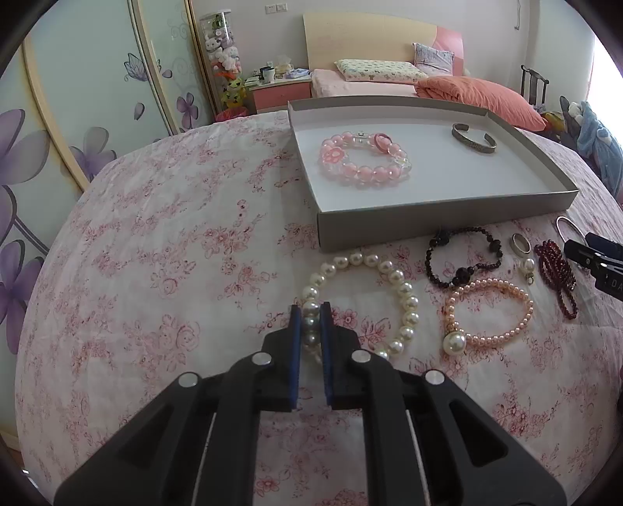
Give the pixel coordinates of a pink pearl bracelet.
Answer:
[491,311]

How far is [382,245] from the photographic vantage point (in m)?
0.15

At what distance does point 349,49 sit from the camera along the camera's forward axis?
1406 millimetres

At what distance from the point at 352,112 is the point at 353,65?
1.62 meters

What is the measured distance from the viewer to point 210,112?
1.70m

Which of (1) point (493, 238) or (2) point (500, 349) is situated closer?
(2) point (500, 349)

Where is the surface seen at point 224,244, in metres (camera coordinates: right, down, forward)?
(-0.062, -0.007, 0.164)

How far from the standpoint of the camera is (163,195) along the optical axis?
0.21 metres

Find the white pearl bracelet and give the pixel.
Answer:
(405, 296)

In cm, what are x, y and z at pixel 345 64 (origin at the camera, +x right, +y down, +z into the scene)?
(25.8, -140.0, 134.3)

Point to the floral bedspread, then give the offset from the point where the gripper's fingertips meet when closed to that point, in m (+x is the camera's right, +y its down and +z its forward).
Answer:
(156, 280), offset (-0.113, -0.015, 0.019)

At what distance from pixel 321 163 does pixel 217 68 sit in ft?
6.33

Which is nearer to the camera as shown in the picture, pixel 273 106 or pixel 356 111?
pixel 356 111

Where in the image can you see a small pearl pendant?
[528, 268]

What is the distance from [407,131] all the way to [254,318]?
263mm

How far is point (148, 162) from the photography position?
27.4cm

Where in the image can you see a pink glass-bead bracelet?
(364, 160)

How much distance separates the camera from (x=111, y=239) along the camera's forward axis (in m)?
0.18

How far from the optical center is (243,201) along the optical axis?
0.621ft

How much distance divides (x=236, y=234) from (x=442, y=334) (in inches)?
5.92

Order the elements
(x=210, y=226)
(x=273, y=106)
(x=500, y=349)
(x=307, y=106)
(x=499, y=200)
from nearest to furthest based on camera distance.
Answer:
(x=500, y=349)
(x=499, y=200)
(x=210, y=226)
(x=307, y=106)
(x=273, y=106)

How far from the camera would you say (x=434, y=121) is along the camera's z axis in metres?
0.26

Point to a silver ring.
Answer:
(520, 245)
